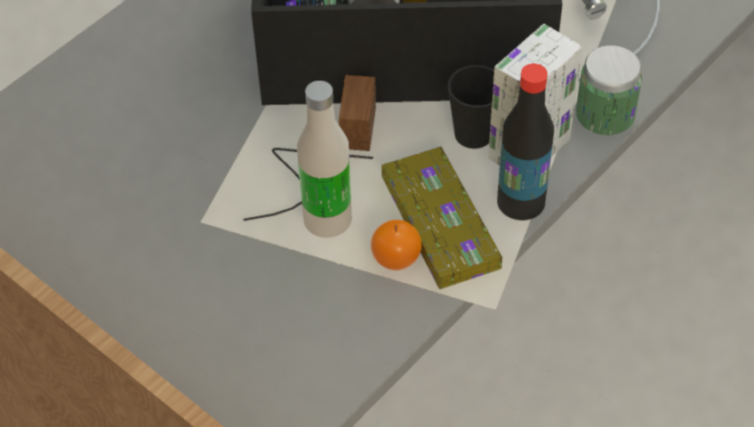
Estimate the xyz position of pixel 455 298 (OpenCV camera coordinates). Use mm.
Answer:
(93, 100, 1726)

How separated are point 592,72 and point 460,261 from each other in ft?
0.988

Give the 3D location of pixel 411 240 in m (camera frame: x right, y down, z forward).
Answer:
(0.040, 0.032, 1.716)

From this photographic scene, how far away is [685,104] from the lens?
10.401 feet

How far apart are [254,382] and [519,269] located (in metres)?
1.321

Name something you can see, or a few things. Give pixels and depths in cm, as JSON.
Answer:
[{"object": "bottle", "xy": [324, 166], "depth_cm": 167.5}, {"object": "jar", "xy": [609, 90], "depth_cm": 180.9}]

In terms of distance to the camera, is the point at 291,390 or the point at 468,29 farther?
the point at 468,29

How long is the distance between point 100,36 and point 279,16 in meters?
0.334

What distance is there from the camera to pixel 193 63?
1.966 meters

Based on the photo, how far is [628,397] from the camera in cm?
272.5

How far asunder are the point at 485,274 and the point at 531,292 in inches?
45.05

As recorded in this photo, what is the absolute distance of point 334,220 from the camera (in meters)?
1.758

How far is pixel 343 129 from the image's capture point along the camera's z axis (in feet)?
6.027

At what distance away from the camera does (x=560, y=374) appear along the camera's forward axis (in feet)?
9.049

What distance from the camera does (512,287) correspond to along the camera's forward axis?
288.1 centimetres

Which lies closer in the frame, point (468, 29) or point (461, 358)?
point (468, 29)

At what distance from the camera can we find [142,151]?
6.142 ft

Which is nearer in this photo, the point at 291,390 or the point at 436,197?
the point at 291,390
